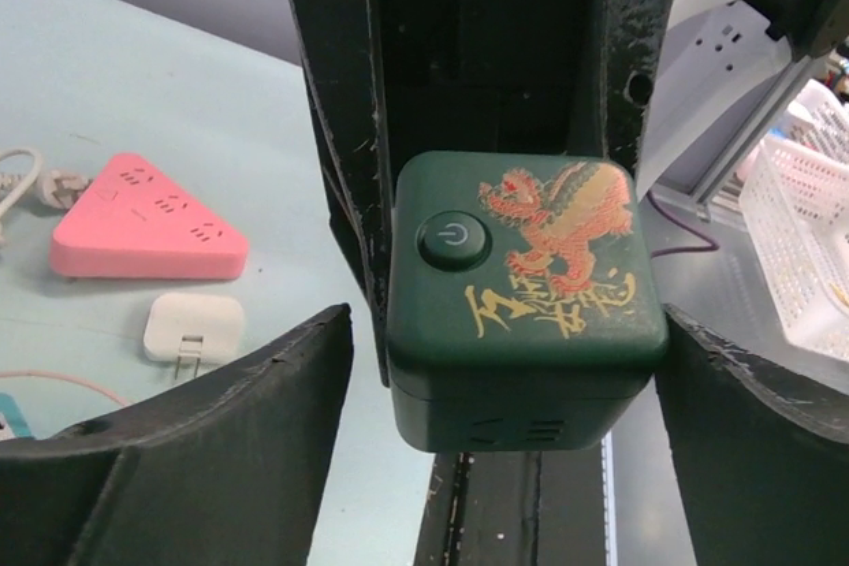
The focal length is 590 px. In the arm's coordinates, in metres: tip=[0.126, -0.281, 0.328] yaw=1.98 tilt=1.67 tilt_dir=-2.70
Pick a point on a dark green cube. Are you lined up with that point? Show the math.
Dark green cube: pixel (528, 328)
Spot straight below the gripper: (499, 319)
Offset right in the picture: about -0.004 m
Offset up in the picture: about -0.024 m
Picture right, in the arm's axes = (cos(yaw), sin(yaw)) = (cos(1.98), sin(1.98)) = (-0.398, 0.917)
Picture up, in the arm's axes = (-sin(yaw), cos(yaw)) = (-0.917, -0.398)
Move = offset right * picture right + offset up * picture up = -0.004 * (-0.398, 0.917) + (-0.024) * (-0.917, -0.398) = (0.024, 0.006) m
Goal = tip + move = (0.126, -0.281) + (0.024, 0.006) = (0.150, -0.275) m
Length of the move = sqrt(0.024^2 + 0.006^2) = 0.025 m
Lined up (within 0.02 m)? 0.025 >= 0.02, so no
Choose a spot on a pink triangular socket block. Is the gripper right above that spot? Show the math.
Pink triangular socket block: pixel (137, 233)
Spot straight below the gripper: (499, 319)
Offset right in the picture: about -0.206 m
Offset up in the picture: about 0.240 m
Picture right, in the arm's axes = (cos(yaw), sin(yaw)) = (cos(1.98), sin(1.98)) = (-0.398, 0.917)
Picture up, in the arm's axes = (-sin(yaw), cos(yaw)) = (-0.917, -0.398)
Move = offset right * picture right + offset up * picture up = -0.206 * (-0.398, 0.917) + 0.240 * (-0.917, -0.398) = (-0.138, -0.284) m
Goal = tip + move = (0.126, -0.281) + (-0.138, -0.284) = (-0.012, -0.565) m
Length of the move = sqrt((-0.138)^2 + (-0.284)^2) = 0.316 m
Lined up (within 0.02 m)? 0.316 >= 0.02, so no
